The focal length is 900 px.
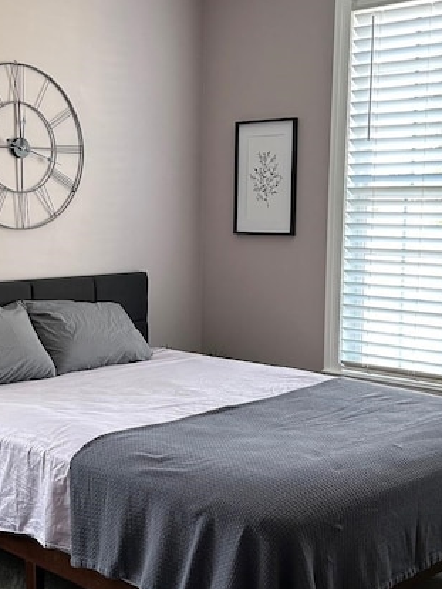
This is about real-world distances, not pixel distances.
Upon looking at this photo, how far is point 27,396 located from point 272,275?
185 cm

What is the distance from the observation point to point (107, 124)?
4.82 meters

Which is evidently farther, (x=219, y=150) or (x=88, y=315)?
(x=219, y=150)

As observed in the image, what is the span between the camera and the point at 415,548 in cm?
288

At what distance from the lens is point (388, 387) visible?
4157 millimetres

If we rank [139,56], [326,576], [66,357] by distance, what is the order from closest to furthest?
[326,576] → [66,357] → [139,56]

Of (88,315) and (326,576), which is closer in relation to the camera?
(326,576)

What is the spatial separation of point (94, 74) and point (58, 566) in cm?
269

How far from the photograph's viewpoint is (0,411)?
336 cm

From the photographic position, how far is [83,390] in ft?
12.4

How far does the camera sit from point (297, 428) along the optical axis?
3206 mm

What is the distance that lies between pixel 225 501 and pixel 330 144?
2.64m

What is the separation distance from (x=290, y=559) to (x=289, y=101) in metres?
3.04

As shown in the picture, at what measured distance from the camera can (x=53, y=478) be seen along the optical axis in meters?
2.93

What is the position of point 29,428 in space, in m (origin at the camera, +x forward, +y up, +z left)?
(3.14, -0.47, 0.68)

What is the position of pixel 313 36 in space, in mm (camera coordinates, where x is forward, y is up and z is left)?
(4760, 1343, -477)

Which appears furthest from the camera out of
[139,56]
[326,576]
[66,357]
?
[139,56]

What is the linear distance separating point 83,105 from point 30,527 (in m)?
2.42

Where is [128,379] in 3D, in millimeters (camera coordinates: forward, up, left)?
(4033, -380, 415)

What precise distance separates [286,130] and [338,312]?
3.33ft

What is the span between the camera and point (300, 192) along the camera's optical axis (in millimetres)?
4887

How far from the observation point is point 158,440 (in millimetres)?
2981
